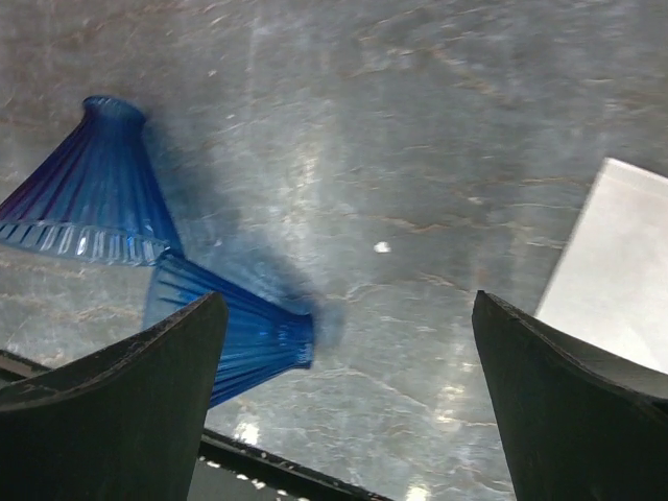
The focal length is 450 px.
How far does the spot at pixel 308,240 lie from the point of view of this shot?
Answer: It's about 258 millimeters away.
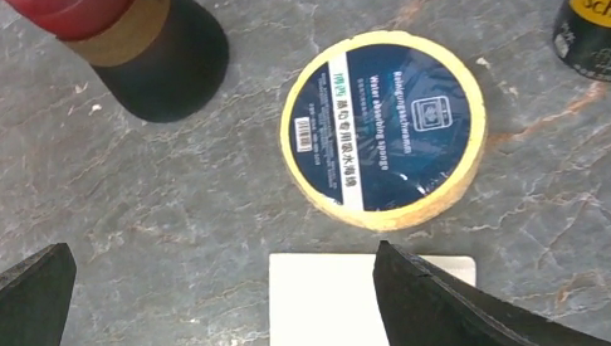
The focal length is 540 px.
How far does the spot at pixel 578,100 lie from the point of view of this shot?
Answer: It's about 318 millimeters away.
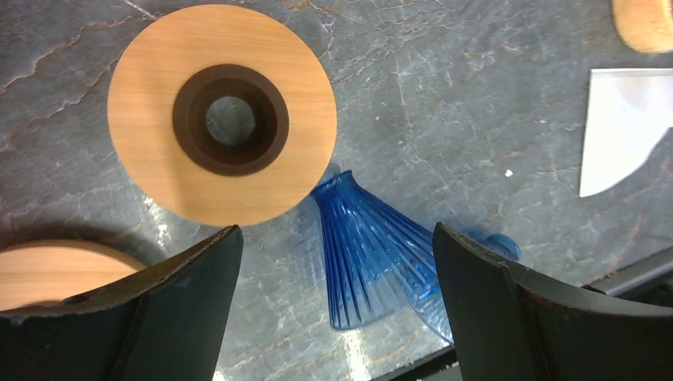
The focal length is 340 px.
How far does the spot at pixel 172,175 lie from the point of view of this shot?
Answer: It's about 183 millimeters away.
